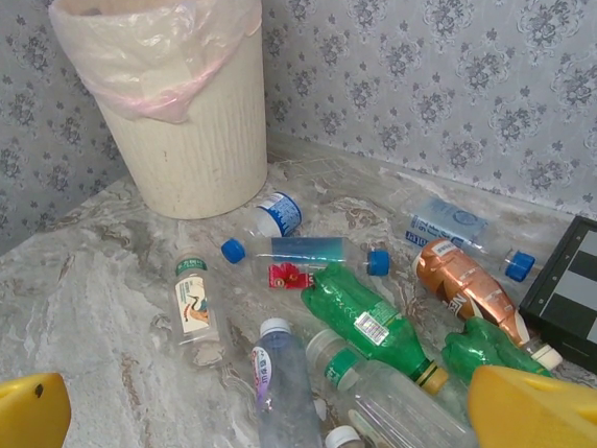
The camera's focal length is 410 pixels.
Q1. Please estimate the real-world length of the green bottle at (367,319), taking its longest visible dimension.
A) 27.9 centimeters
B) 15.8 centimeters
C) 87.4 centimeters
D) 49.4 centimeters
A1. B)

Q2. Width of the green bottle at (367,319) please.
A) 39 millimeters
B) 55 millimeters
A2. B)

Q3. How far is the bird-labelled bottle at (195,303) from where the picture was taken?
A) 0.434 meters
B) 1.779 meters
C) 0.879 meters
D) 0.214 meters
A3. A)

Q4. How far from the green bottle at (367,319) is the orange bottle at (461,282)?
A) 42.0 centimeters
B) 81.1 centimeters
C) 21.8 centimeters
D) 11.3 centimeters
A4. D)

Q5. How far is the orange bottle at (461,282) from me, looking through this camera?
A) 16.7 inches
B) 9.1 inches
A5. A)

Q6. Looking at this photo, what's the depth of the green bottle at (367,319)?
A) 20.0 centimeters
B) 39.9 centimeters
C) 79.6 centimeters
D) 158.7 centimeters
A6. B)

